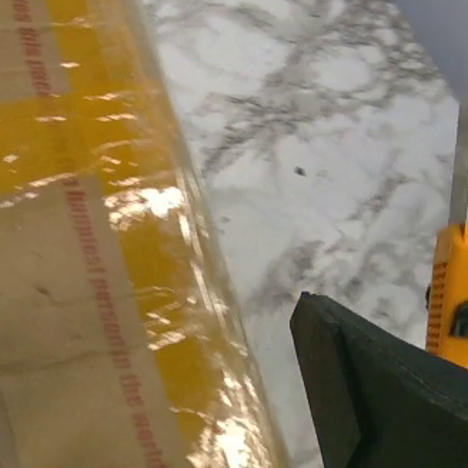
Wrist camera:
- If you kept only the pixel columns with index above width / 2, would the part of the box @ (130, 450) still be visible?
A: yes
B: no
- B
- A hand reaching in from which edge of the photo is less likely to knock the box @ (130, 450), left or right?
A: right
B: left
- A
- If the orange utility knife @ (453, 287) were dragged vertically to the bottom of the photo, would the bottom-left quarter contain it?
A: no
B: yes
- A
